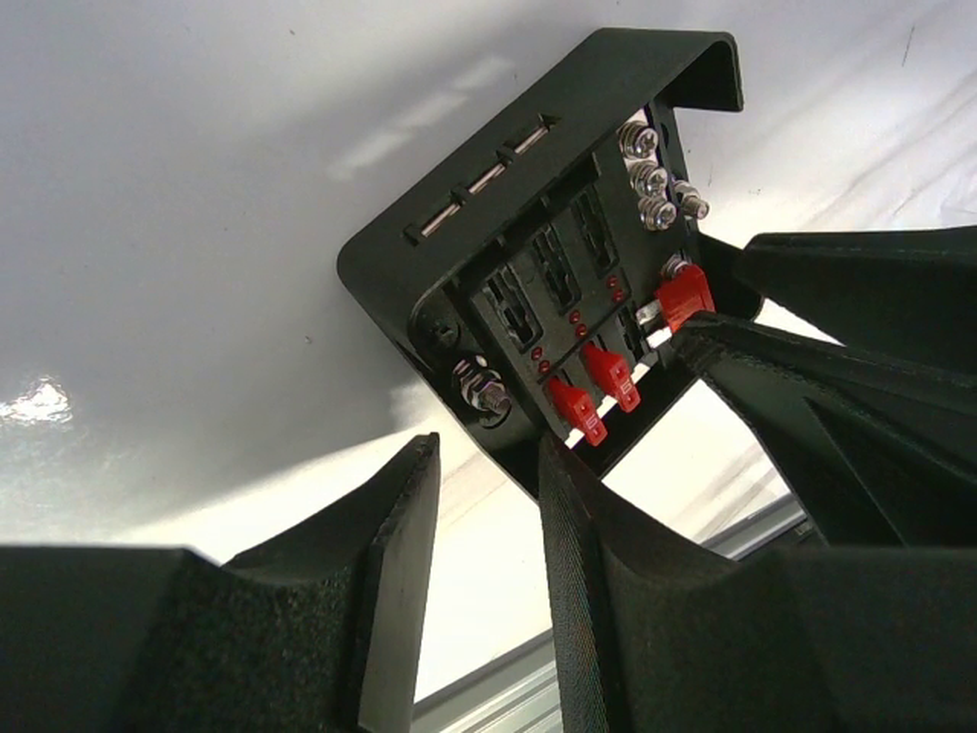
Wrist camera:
How much lateral travel brings the tool tip in line with the tiny red fuse seen at <683, 297>? I need it in m. Digits only. Positive means right.
0.055
Measured only along the gripper's pointing direction, how far away from the fingertips is the tiny red fuse seen at <683, 297>? I need it in m. Digits only.
0.028
